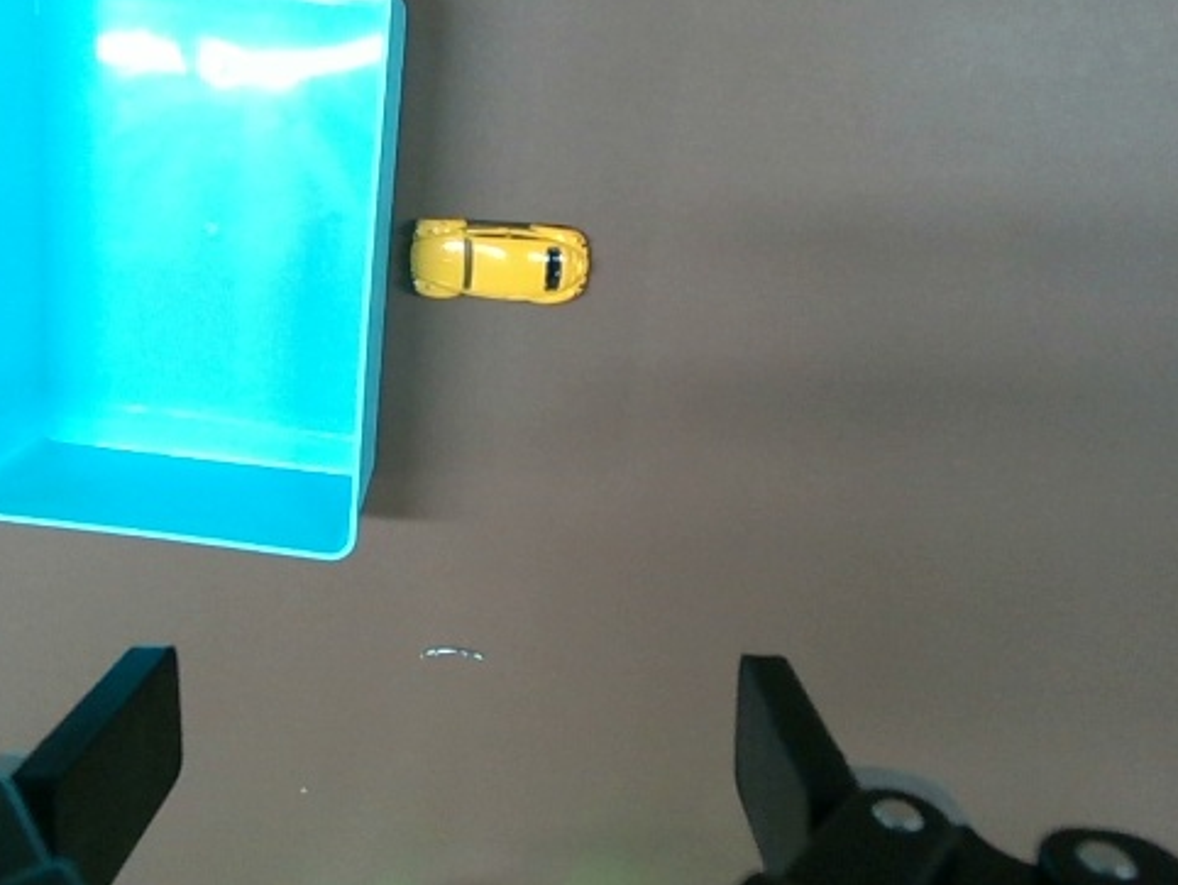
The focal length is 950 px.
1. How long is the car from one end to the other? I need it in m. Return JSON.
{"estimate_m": 0.107}
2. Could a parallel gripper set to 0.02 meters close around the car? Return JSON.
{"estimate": false}
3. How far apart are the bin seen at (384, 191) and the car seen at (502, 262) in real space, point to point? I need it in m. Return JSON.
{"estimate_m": 0.079}
